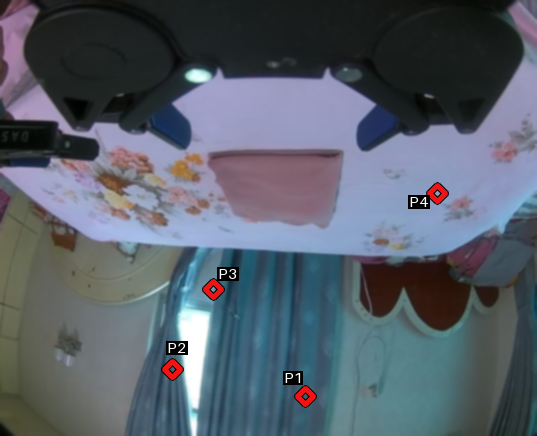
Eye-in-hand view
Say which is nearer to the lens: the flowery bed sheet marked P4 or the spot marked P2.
The flowery bed sheet marked P4 is nearer the lens.
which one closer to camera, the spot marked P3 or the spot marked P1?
The spot marked P1, by the look of it.
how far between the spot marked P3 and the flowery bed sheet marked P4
The distance is about 1.64 m.
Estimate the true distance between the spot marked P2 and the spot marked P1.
The distance is about 0.94 m.
